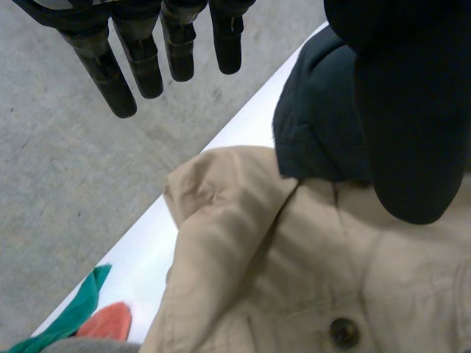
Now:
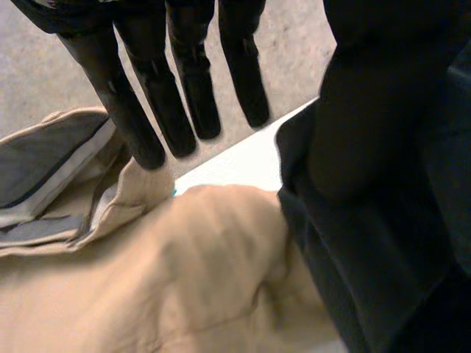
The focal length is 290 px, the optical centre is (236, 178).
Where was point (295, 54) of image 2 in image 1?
[186, 101]
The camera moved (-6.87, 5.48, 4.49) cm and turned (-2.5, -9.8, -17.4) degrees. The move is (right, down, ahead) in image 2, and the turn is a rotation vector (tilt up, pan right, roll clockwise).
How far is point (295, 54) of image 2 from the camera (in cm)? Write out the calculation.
In image 1: (186, 101)
Lens distortion: small
With the camera's turn undone = (186, 101) rotated by (2.5, 9.8, 17.4) degrees = (262, 84)
Parallax in x = 262 − 295 = -33 px
Pixels from centre = 262 − 236 = 26 px
Depth = (focal length × move right − pixels from centre × move ahead) ÷ parallax = (290 × (-6.87) − 26 × 4.49) ÷ (-33) = (-1992.3 − 116.74) ÷ (-33) = -2109.04 ÷ (-33) = 63.9 cm
